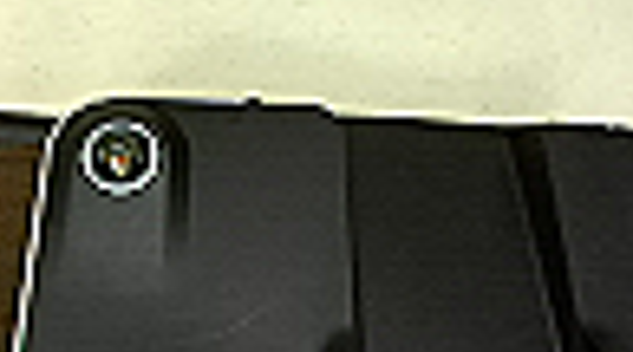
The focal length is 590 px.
How far away does point [107, 283] sit from the point where this was shot in cm? 42.5
How far away does point [185, 9] sit from the point where this was shot in cm? 77.9
How far away does point [440, 198] sit from the point where this was shot in cm? 52.8
How far away does point [492, 172] sit from the point where this was shot in cm? 55.3
How far away does point [610, 146] sit from the point where this was shot in cm? 54.4
